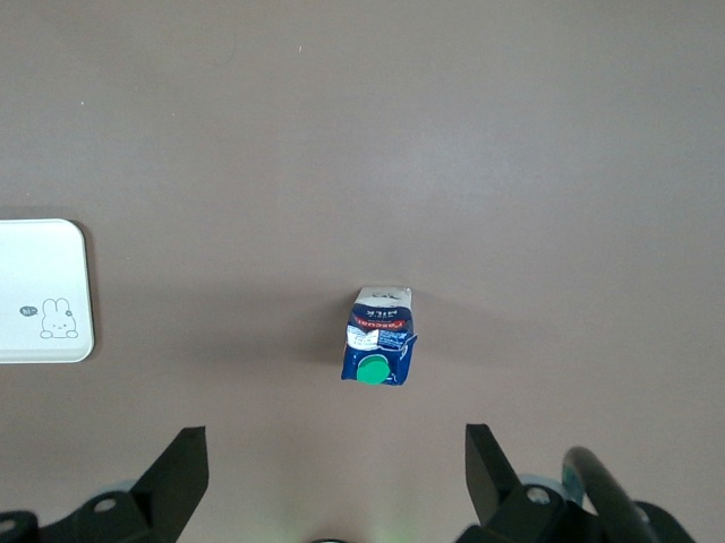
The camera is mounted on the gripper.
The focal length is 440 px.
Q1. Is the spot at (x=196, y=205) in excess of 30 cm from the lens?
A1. Yes.

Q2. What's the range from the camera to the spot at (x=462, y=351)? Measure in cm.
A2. 65.1 cm.

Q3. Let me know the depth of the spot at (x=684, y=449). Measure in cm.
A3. 65.8 cm.

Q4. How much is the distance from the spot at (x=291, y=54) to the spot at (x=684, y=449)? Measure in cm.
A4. 82.1 cm.

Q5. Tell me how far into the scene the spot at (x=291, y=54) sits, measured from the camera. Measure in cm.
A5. 60.6 cm.

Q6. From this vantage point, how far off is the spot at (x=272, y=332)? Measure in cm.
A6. 65.9 cm.

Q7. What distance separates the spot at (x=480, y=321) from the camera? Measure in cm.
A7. 64.4 cm.

